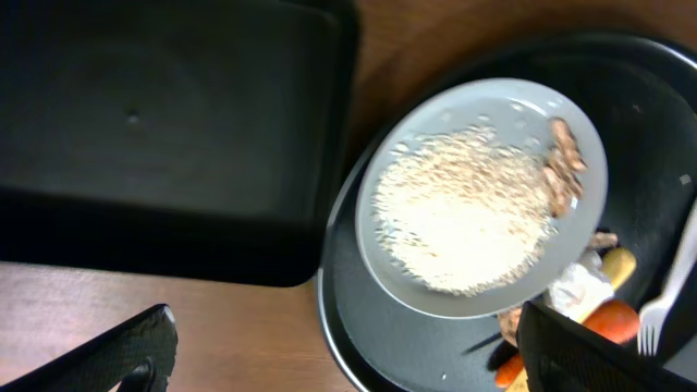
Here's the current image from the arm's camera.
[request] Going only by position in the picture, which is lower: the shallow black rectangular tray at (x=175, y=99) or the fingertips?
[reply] The fingertips.
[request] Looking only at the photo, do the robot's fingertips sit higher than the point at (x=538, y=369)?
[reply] Yes.
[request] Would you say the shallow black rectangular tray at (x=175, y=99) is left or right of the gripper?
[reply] Left.
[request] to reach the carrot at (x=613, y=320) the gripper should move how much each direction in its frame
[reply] 22.7 cm to the right; 15.5 cm down; 15.2 cm forward.
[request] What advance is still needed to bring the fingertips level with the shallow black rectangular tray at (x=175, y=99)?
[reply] 16.1 cm.
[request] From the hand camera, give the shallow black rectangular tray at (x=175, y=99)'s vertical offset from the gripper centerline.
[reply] 2.8 cm up.
